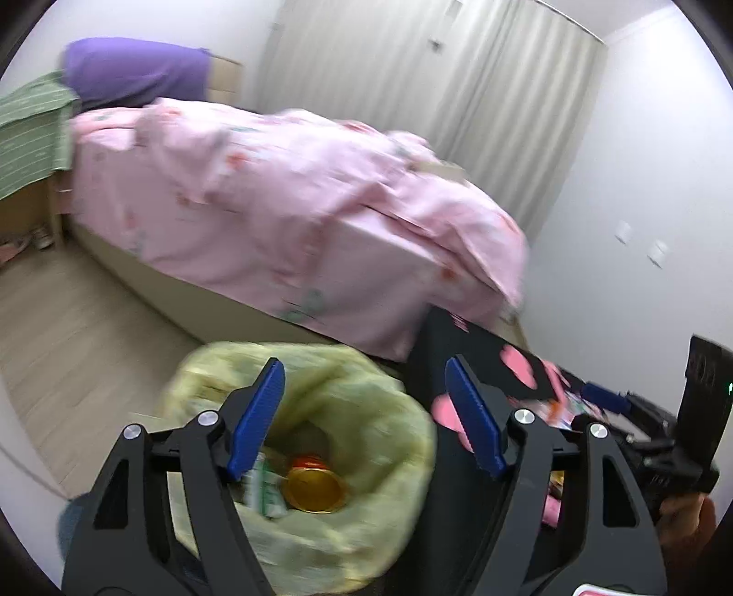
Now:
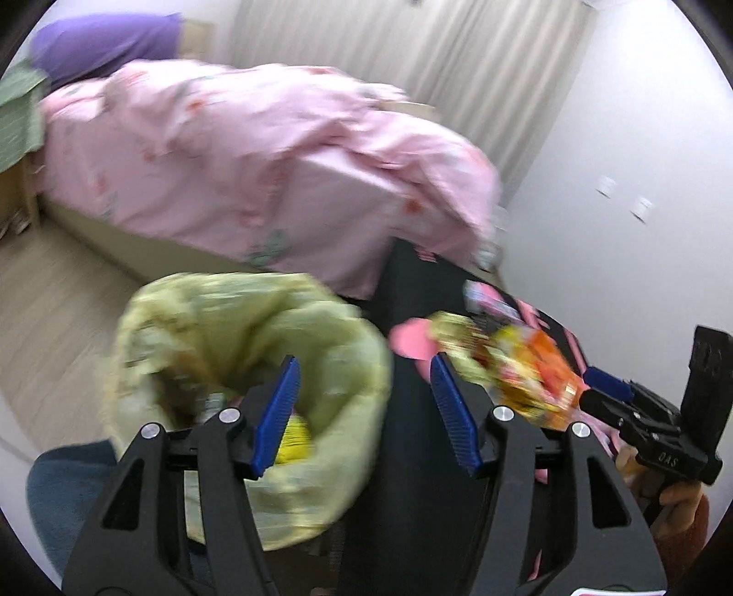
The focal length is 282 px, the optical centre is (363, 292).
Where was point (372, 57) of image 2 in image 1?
[396, 105]
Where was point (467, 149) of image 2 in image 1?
[500, 218]
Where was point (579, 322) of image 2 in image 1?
[598, 371]
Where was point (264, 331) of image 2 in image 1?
[310, 398]
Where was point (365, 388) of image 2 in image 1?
[412, 458]
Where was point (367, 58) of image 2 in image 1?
[391, 106]
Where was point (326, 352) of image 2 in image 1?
[372, 422]
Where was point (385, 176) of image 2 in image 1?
[421, 243]
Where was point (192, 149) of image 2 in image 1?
[231, 203]
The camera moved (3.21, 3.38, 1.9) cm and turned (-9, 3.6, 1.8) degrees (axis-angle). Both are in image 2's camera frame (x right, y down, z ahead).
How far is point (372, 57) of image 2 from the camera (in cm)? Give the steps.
In image 1: (396, 105)
Lens distortion: too large to triangulate
Depth ≈ 158.1 cm
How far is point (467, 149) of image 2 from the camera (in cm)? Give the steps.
In image 1: (500, 218)
Lens distortion: too large to triangulate
Depth ≈ 42.4 cm
